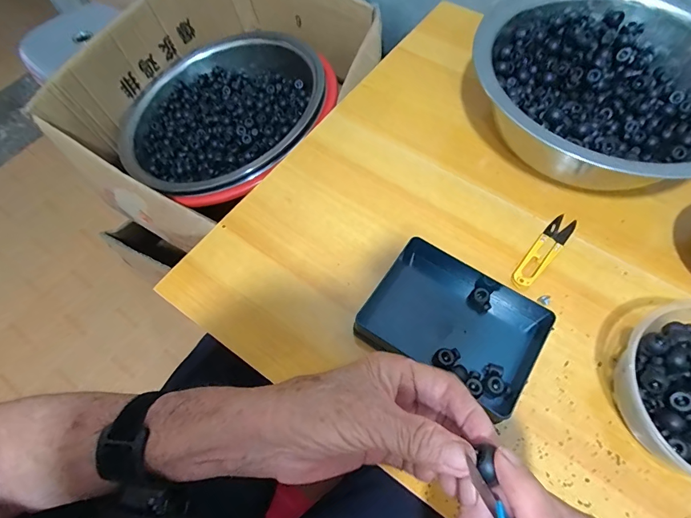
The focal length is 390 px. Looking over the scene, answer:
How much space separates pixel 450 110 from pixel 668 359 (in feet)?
1.139

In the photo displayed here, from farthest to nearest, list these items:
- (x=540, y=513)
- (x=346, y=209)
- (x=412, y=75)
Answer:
(x=412, y=75) → (x=346, y=209) → (x=540, y=513)

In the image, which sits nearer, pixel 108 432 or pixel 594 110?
pixel 108 432

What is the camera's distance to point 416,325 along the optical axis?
1.193ft

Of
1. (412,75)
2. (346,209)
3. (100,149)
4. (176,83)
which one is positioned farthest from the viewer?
(176,83)

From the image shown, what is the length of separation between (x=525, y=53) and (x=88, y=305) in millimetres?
986

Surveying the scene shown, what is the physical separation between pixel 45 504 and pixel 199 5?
742mm

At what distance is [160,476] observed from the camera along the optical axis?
9.59 inches

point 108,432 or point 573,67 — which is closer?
point 108,432

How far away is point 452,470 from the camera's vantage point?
199mm

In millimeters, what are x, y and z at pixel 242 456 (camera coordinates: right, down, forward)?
(-59, 113, 226)

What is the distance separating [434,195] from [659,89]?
0.297 meters

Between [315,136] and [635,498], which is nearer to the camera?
[635,498]

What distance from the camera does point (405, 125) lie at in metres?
0.489

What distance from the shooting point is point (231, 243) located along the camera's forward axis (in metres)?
0.414

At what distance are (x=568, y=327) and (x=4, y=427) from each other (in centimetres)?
44.8

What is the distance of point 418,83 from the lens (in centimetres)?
50.8

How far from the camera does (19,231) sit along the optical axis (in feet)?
3.282

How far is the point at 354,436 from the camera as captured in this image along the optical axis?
208 mm

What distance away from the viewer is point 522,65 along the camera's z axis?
1.557 ft

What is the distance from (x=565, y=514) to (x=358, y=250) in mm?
284

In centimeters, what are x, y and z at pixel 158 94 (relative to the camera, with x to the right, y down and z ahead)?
(-32.0, -28.1, 67.5)

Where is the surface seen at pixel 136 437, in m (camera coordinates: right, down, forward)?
(-0.126, 0.107, 0.237)
